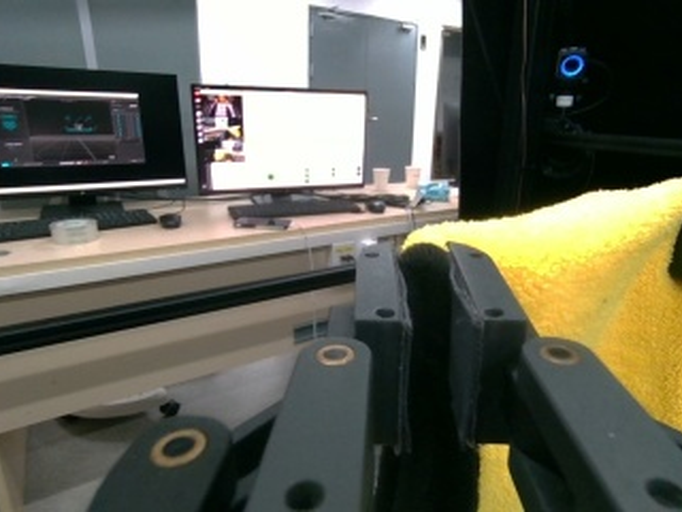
Q1. Depth estimate for the point at (397, 173), please. Roughly is fine. Reply in plain English.
A1. Measured from the camera, the point at (397, 173) is 7 ft away.

Q2. camera distance: the point at (406, 197) less than the point at (184, 453)? (yes/no)
A2. no

Q3. Which lies at the greater depth: the point at (145, 77) or the point at (455, 193)? Reply in plain English.
A3. Of the point at (145, 77) and the point at (455, 193), the camera is farther from the point at (455, 193).

Q4. depth from camera for the point at (489, 212)
Roughly is fine. Reply in plain English.
A4. The point at (489, 212) sits 4 ft from the camera.

Q5. What is the distance between the camera and the point at (544, 139)? Roughly is fine. Reply in plain English.
A5. The z-distance from the camera to the point at (544, 139) is 4 ft.

